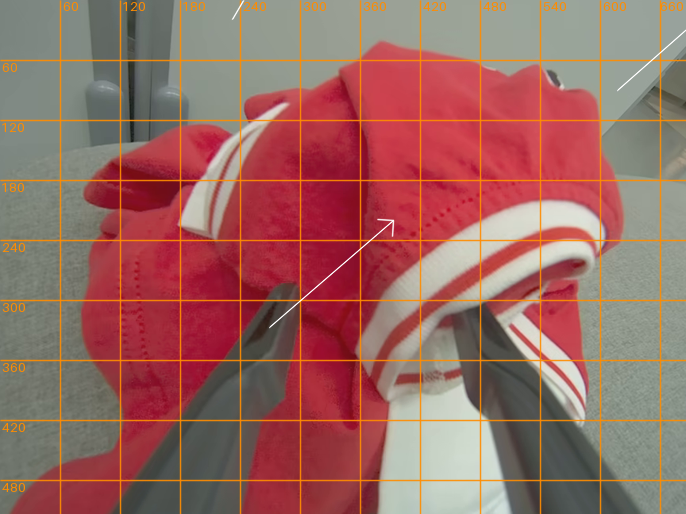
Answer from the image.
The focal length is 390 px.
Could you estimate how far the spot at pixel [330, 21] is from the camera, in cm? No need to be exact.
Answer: 49
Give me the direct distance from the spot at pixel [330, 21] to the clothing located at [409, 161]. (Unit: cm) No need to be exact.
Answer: 48
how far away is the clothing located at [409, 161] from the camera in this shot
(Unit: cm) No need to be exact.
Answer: 10
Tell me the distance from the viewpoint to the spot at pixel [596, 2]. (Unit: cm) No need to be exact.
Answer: 60
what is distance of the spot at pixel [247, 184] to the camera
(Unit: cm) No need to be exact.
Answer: 12
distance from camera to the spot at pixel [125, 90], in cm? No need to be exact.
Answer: 46
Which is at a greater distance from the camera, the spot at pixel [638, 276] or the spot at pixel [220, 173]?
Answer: spot at pixel [638, 276]
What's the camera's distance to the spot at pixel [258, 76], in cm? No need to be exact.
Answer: 51
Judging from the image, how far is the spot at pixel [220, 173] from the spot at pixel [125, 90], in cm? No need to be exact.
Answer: 44
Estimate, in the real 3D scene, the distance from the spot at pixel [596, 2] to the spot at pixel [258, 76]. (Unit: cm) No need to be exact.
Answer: 55
